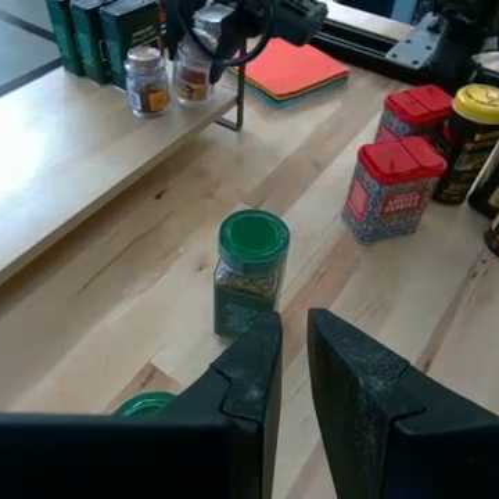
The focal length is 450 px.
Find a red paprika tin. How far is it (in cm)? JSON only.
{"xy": [399, 168], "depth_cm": 36.3}
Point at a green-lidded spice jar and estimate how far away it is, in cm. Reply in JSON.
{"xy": [254, 233], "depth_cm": 27.8}
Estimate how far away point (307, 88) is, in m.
0.569
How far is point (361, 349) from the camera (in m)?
0.081
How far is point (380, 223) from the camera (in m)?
0.400
